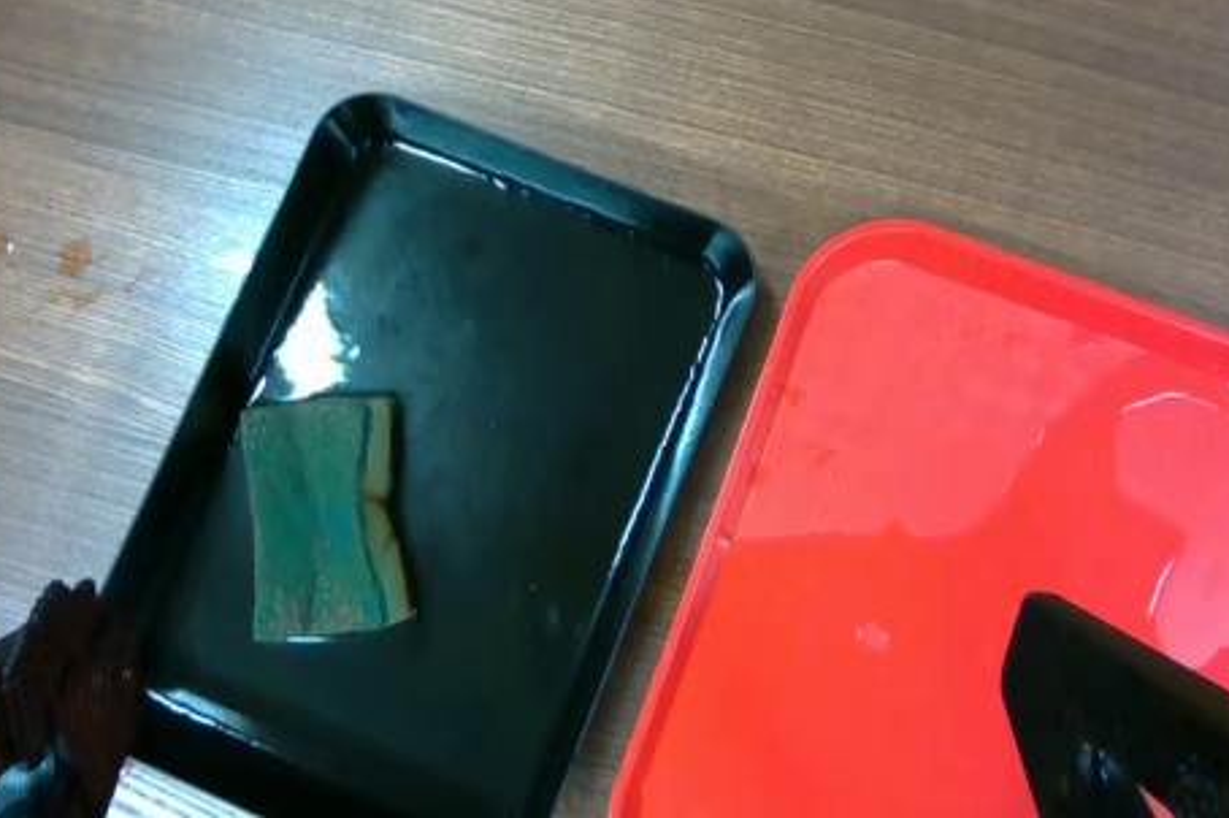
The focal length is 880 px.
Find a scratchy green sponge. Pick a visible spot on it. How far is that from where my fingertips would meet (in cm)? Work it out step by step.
Where the fingertips would meet: pixel (561, 643), depth ≈ 9.5 cm
Scratchy green sponge: pixel (318, 440), depth ≈ 36.2 cm
Ahead = object depth − fingertip depth = 36.2 − 9.5 = 26.7 cm
Right of the fingertips ≈ -10.3 cm
Down from the fingertips ≈ 1.1 cm
Distance = √(ahead² + right² + down²) = √(26.7² + (-10.3)² + 1.1²) = 28.6 cm
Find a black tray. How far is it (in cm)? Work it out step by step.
Position in the image: (480, 285)
Edges: (193, 396), (641, 581)
Apparent size = √((641 − 193)² + (581 − 396)²) = 485 px
Physical size ≈ 19.2 cm
Distance from the camera = focal length × physical size / apparent size = 880 × 19.2 / 485 = 34.8 cm
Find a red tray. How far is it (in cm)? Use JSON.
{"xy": [1016, 437], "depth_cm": 36.4}
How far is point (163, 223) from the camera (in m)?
0.386
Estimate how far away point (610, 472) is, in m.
0.365
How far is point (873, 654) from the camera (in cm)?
35.2
